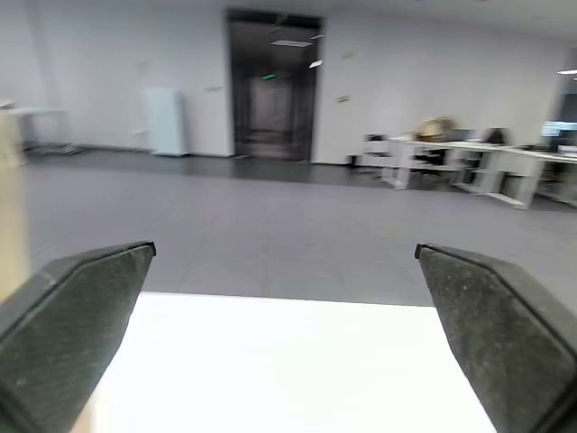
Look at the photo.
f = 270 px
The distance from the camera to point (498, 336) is 68 mm.
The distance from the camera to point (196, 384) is 299 mm.
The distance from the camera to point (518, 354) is 62 mm.
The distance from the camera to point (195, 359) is 325 mm.
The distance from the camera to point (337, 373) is 322 mm.
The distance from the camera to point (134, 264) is 93 mm.
